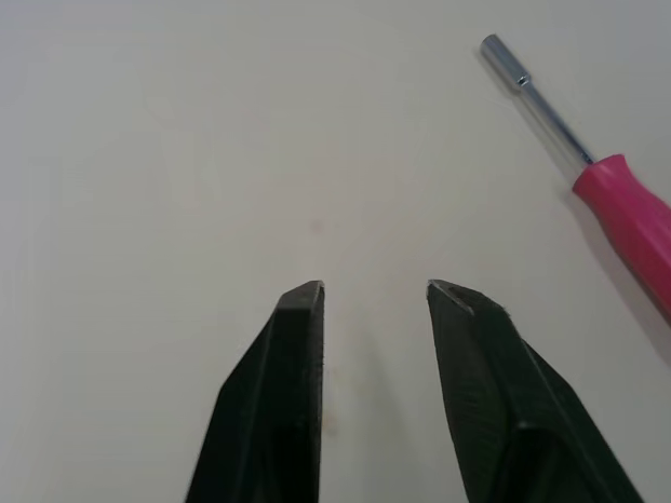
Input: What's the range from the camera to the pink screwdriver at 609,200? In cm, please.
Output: 16.5 cm
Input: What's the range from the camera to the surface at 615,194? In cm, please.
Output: 16.4 cm
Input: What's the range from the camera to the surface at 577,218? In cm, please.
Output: 17.8 cm
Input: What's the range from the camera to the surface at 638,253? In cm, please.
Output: 15.7 cm
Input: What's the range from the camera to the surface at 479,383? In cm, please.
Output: 6.6 cm
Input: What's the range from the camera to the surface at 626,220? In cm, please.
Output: 15.9 cm
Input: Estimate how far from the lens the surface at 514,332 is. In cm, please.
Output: 6.8 cm
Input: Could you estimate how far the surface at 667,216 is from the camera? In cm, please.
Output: 15.6 cm
